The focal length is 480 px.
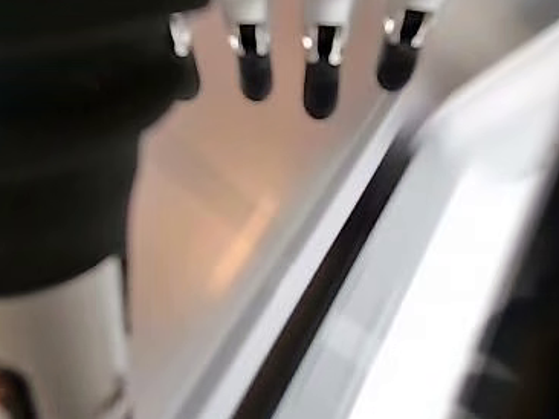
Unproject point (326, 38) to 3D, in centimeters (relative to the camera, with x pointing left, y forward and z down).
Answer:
(-1.6, 17.2, -6.0)

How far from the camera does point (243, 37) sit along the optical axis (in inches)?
7.89

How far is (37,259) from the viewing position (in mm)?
75

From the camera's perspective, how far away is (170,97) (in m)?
0.077

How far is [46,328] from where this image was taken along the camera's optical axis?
0.090 metres

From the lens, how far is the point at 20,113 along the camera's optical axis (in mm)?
63

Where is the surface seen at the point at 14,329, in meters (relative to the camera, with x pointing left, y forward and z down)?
(0.047, 0.084, 0.021)

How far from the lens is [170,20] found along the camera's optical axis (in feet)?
0.210

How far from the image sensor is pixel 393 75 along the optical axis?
0.185m

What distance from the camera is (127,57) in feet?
0.208

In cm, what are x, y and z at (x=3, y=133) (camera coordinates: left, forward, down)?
(3.6, 6.2, -1.0)

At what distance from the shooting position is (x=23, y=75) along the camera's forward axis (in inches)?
2.41
